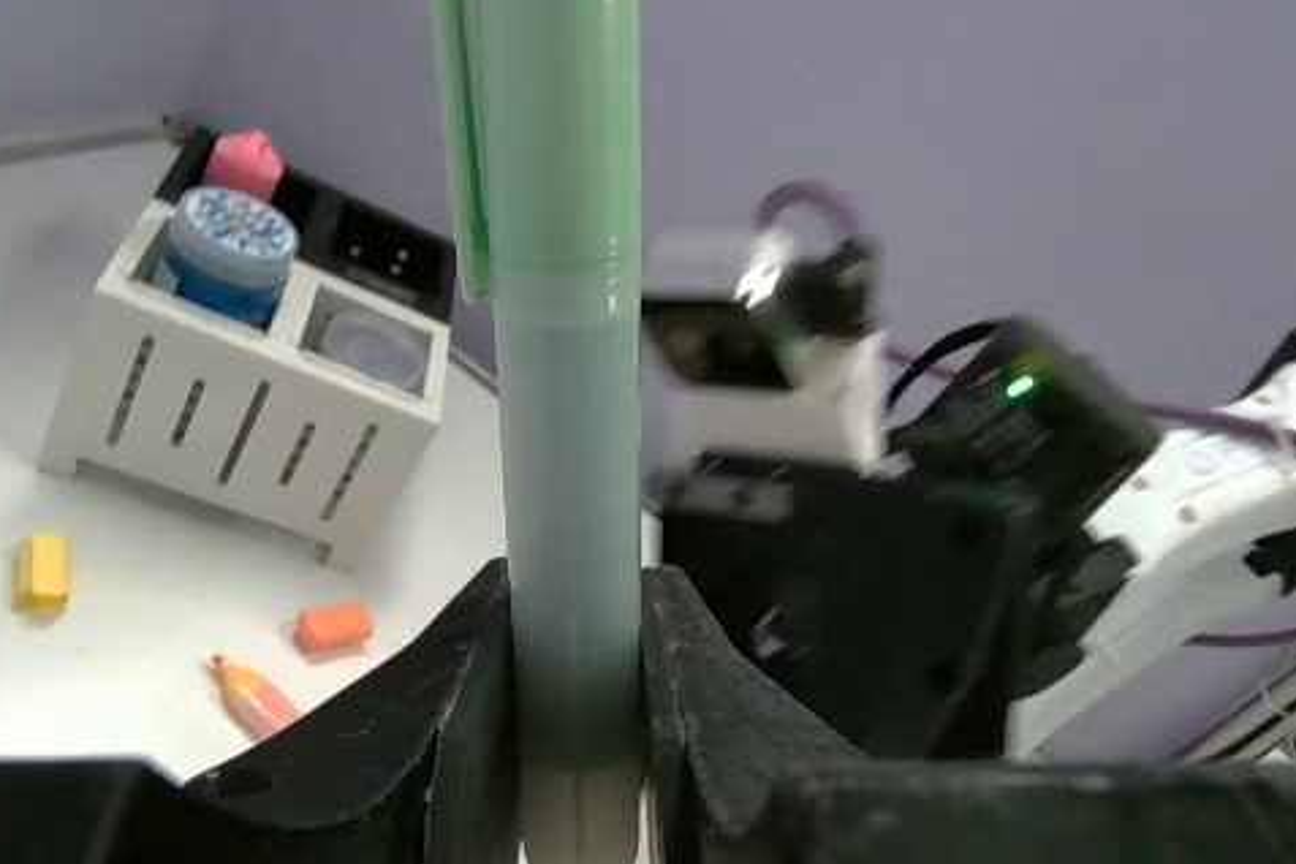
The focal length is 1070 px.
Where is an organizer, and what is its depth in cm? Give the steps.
Pixel: (224, 411)
Edges: (96, 291), (442, 406)
Size in pixels = sqrt((442 - 96)^2 + (406 - 291)^2) = 365 px
Real size: about 18.5 cm
Depth = focal length * real size / size in pixels = 1070 * 18.5 / 365 = 54.2 cm
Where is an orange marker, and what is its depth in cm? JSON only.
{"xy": [254, 696], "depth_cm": 54.3}
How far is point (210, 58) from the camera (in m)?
0.949
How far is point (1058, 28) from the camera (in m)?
0.701
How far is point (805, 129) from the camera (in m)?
0.784
